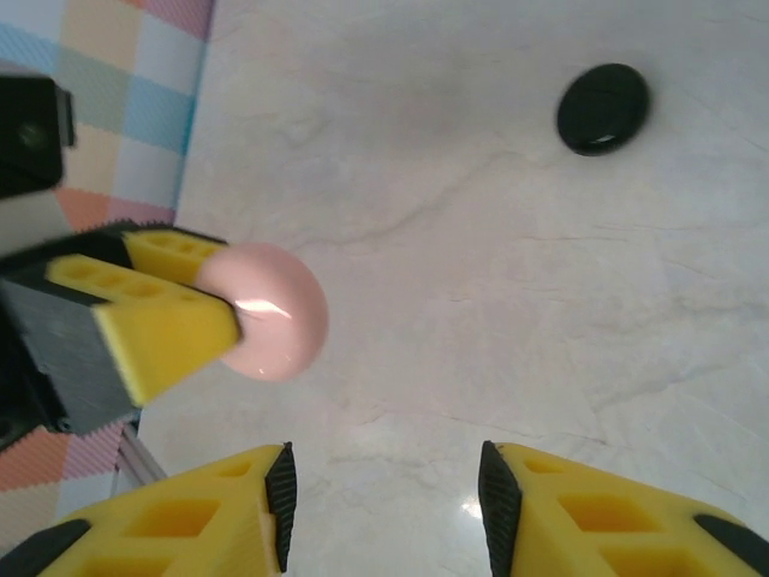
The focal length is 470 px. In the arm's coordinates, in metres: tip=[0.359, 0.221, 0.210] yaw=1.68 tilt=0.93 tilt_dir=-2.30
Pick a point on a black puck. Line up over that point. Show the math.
Black puck: at (603, 108)
Spot straight below the gripper: (650, 407)
Offset right in the image ≈ -0.001 m
Offset up in the image ≈ 0.157 m
Image right, in the arm's axes = (cos(yaw), sin(yaw)) = (cos(1.68), sin(1.68)) = (-0.109, 0.994)
Image up, in the arm's axes = (-sin(yaw), cos(yaw)) = (-0.994, -0.109)
Move = offset right × image right + offset up × image up = -0.001 × (-0.109, 0.994) + 0.157 × (-0.994, -0.109) = (-0.156, -0.018) m
Target = tip + move = (0.359, 0.221) + (-0.156, -0.018) = (0.203, 0.203) m
Distance to move = √((-0.156)² + (-0.018)²) = 0.157 m
Lined up before the move (within 0.02 m)? 0.157 ≥ 0.02, so no
